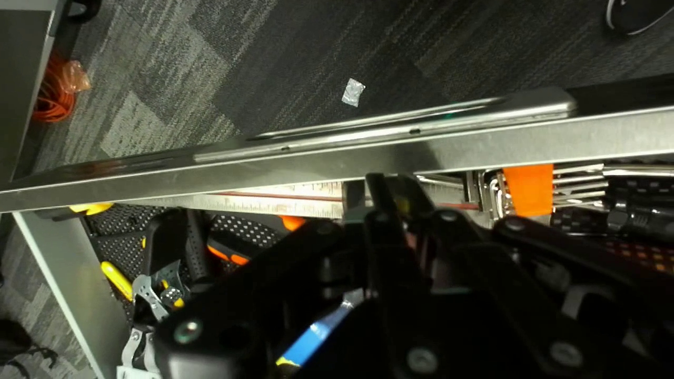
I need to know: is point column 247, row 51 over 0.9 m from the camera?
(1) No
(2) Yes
2
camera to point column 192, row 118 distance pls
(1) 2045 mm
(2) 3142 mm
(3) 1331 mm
3
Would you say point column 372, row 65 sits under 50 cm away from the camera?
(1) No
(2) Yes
1
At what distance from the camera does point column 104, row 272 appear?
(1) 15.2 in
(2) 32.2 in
1
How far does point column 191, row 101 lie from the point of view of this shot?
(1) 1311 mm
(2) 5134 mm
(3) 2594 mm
1
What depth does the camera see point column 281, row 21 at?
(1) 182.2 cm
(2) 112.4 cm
2
